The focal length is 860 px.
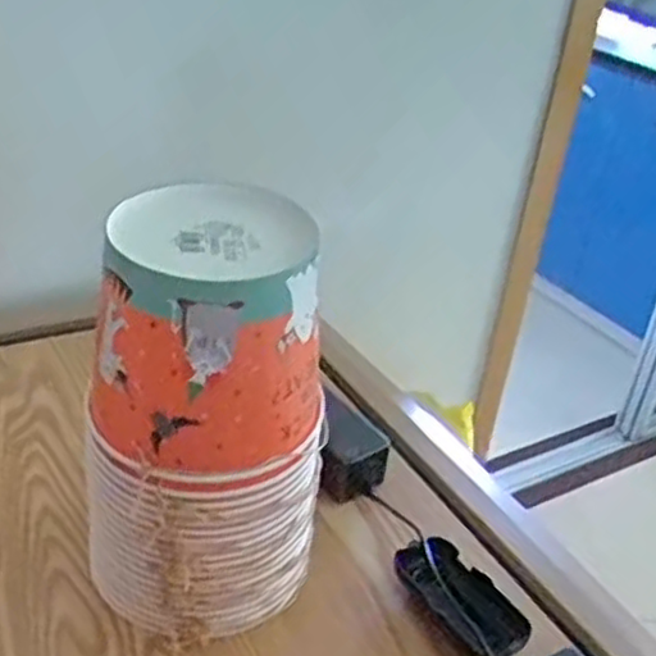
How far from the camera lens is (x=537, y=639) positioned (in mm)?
616

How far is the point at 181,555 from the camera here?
0.545 meters

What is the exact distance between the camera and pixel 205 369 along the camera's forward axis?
0.492 metres

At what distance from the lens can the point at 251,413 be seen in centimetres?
51.8

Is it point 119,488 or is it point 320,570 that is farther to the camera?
point 320,570

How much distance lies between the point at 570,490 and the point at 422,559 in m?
1.399

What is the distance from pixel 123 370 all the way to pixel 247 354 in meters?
0.077

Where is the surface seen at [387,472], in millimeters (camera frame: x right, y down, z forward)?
(51, 124, 748)

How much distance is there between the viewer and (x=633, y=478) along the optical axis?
82.66 inches

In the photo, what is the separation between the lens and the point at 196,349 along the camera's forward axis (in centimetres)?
48.6

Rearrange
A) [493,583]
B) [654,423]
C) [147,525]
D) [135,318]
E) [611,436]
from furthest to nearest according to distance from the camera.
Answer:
[654,423], [611,436], [493,583], [147,525], [135,318]

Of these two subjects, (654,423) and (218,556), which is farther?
(654,423)

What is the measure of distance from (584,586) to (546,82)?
921 millimetres

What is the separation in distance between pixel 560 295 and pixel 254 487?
2.094 meters

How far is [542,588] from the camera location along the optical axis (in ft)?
2.241

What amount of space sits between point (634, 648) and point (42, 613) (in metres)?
0.430

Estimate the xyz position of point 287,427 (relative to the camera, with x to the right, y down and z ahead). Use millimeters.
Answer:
(-26, 63, 544)

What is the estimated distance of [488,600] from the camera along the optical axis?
636mm

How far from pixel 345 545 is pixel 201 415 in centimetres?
23.8

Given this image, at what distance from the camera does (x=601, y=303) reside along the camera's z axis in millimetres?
2393

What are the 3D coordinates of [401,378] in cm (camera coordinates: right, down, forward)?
(18.8, 13.0, 221.9)

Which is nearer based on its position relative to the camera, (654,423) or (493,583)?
(493,583)

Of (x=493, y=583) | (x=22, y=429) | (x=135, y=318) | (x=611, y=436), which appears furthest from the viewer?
(x=611, y=436)
